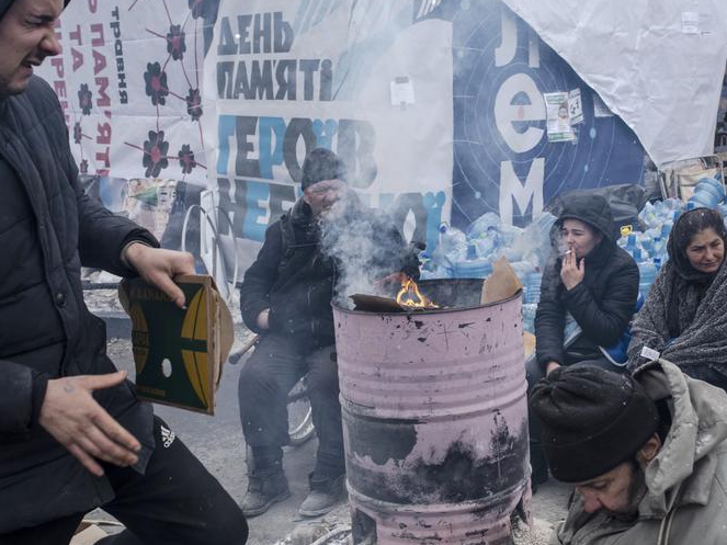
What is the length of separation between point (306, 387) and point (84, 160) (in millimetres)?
6755

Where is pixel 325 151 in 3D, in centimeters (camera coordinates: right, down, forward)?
(-21, -65, 496)

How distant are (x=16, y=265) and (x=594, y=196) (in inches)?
134

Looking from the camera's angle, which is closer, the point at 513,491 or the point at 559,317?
the point at 513,491

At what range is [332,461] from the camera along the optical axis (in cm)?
466

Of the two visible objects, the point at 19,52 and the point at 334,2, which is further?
the point at 334,2

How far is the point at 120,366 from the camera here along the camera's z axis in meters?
7.26

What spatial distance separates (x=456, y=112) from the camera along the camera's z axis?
7523 mm

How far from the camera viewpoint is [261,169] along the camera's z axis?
26.9 ft

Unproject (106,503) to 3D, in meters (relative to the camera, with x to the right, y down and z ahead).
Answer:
(-0.71, 0.64, 2.58)

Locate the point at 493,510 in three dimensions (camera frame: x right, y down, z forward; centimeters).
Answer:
(51, 93, 357)

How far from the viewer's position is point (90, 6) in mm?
10037

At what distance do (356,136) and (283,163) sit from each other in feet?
2.86

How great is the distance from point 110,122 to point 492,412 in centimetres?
777

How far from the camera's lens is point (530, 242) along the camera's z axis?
7634 millimetres

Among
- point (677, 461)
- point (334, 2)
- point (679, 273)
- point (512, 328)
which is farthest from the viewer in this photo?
point (334, 2)

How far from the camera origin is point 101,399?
8.37 ft

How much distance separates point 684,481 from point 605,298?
2822mm

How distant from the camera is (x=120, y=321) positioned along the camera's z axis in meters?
8.29

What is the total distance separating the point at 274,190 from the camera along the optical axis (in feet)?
26.7

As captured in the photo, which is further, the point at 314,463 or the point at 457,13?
the point at 457,13

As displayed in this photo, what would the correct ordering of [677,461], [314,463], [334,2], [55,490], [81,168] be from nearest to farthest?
[677,461], [55,490], [314,463], [334,2], [81,168]

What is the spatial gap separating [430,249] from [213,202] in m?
2.39
